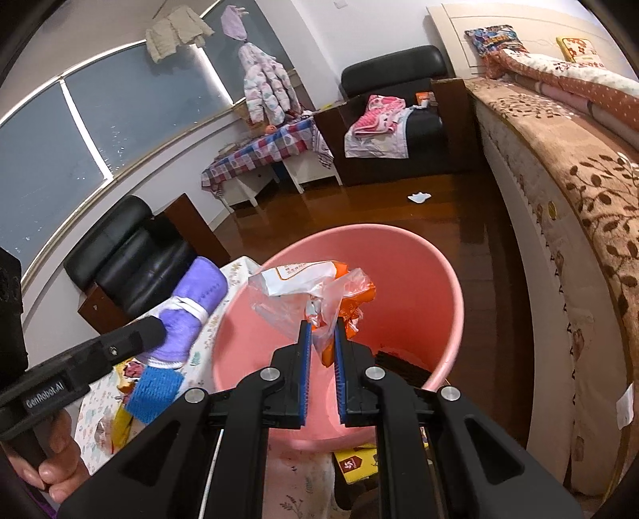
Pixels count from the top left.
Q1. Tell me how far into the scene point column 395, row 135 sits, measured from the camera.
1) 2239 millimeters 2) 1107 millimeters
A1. 2) 1107 millimeters

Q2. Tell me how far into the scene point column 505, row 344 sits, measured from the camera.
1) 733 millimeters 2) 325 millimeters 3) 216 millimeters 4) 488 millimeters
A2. 4) 488 millimeters

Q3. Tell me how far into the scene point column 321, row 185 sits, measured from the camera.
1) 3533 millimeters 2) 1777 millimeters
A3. 2) 1777 millimeters

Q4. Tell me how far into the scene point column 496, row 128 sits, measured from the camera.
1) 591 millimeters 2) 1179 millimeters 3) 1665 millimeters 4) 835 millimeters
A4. 1) 591 millimeters

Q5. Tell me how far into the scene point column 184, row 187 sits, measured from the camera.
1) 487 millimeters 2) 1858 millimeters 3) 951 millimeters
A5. 2) 1858 millimeters

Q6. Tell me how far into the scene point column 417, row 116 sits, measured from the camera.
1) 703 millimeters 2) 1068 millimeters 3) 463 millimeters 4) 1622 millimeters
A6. 2) 1068 millimeters

